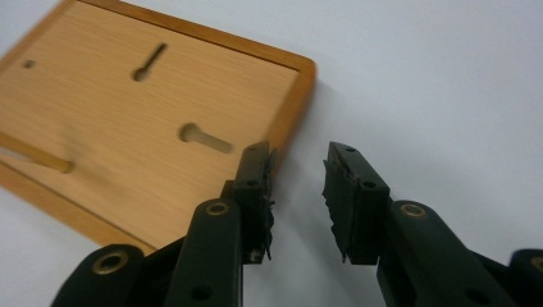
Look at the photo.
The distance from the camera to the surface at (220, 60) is 6 in.
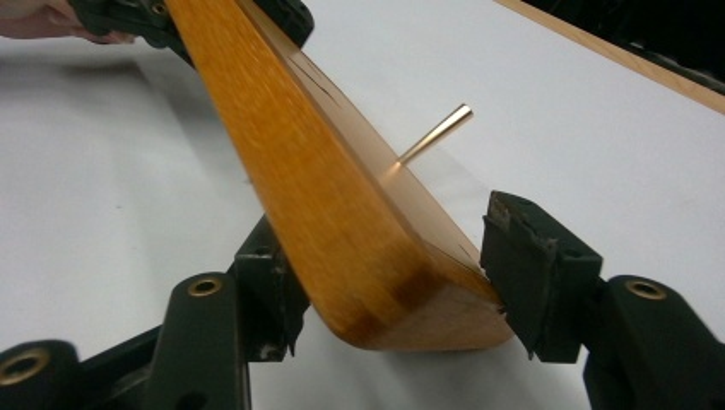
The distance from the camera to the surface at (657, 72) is 15 in.
